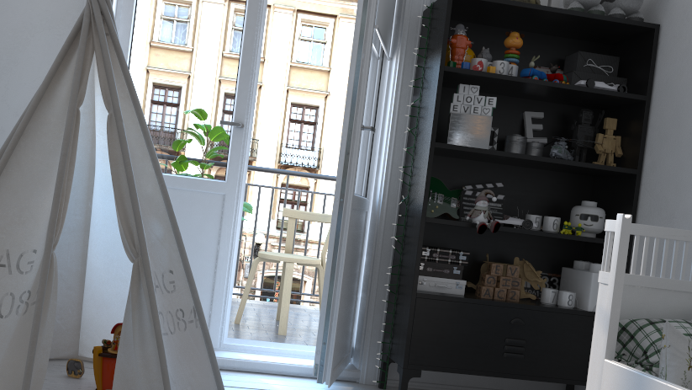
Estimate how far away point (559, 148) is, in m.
3.142
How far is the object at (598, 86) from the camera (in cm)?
313.0
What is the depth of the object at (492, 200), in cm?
327.9
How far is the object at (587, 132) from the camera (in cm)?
326.2
